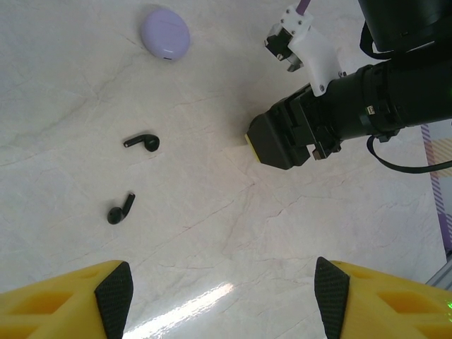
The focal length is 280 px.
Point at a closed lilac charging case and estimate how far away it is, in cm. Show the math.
Position in the image: (165, 33)
Edges: (145, 18), (186, 51)
Apparent size = √((186 − 145)² + (51 − 18)²) = 53 px
Actual size ≈ 4.9 cm
Depth = focal length × actual size ÷ apparent size = 280 × 4.9 ÷ 53 = 25.9 cm
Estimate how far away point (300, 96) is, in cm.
23.5
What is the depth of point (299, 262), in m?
0.361
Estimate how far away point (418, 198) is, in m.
0.555
